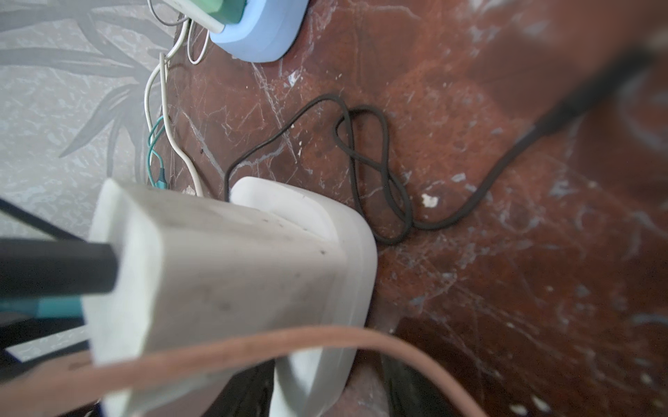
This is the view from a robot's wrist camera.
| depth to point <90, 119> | 41.6 centimeters |
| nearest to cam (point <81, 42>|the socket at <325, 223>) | the socket at <325, 223> |
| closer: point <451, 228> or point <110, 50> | point <451, 228> |
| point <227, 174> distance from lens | 21.3 centimeters |
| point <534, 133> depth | 7.4 centimeters |
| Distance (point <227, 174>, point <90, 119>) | 40.3 centimeters |
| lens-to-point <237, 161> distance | 20.2 centimeters |
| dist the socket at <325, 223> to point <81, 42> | 56.3 centimeters |
